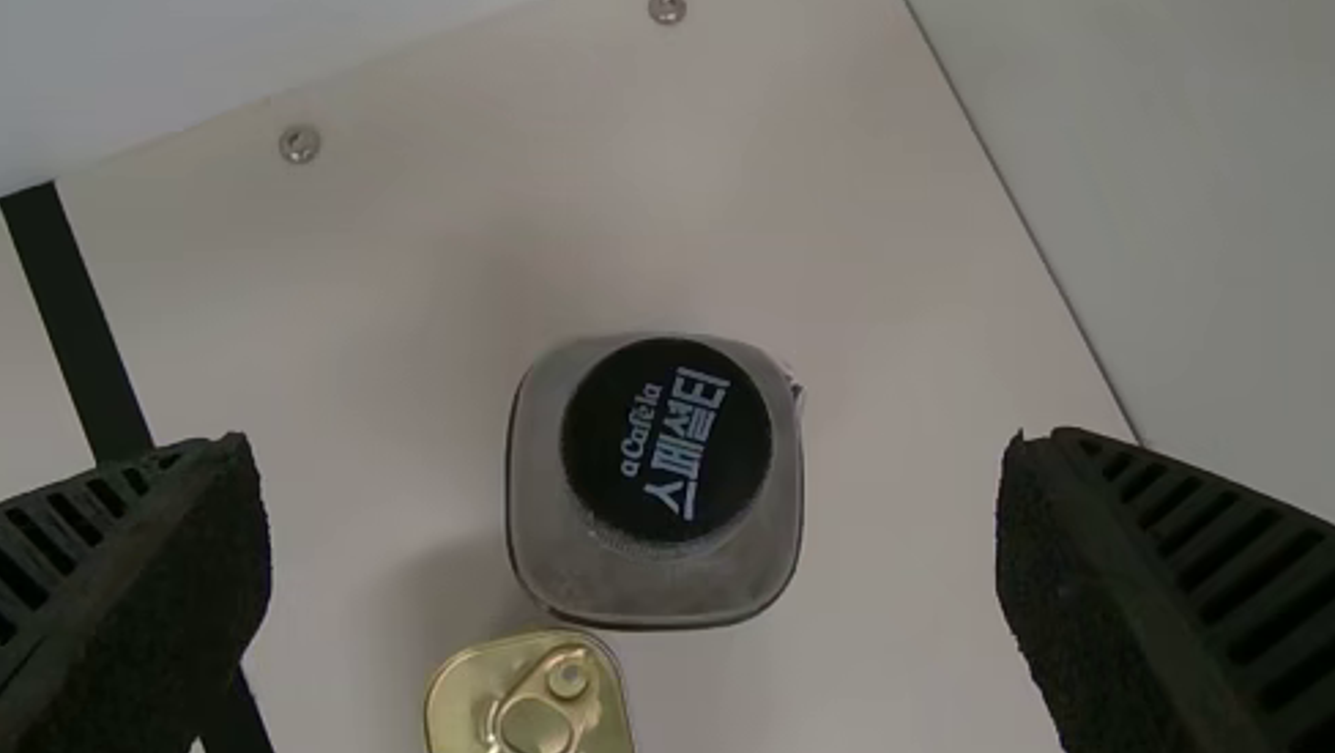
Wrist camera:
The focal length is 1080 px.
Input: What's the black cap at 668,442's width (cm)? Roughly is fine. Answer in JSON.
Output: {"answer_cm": 4}
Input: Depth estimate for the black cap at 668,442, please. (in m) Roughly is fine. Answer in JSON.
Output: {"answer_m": 0.19}
